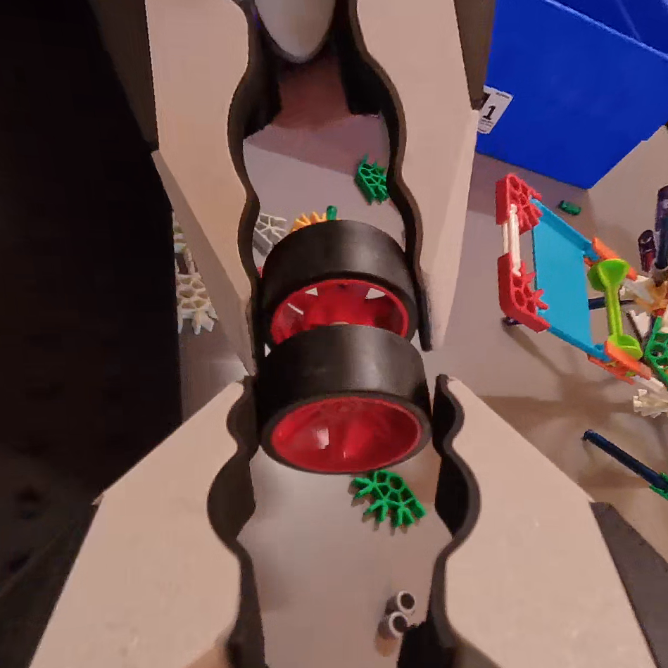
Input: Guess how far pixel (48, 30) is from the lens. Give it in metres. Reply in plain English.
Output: By my estimate, pixel (48, 30) is 0.310 m from the camera.
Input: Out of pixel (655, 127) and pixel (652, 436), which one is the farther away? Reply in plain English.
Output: Out of pixel (655, 127) and pixel (652, 436), the one further from the camera is pixel (655, 127).
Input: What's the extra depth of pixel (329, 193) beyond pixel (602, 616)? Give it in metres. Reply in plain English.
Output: Behind pixel (602, 616), at a greater camera distance, sits pixel (329, 193), by 0.284 m.
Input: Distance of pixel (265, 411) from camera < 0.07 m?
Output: No
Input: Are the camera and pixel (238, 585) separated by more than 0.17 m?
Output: No
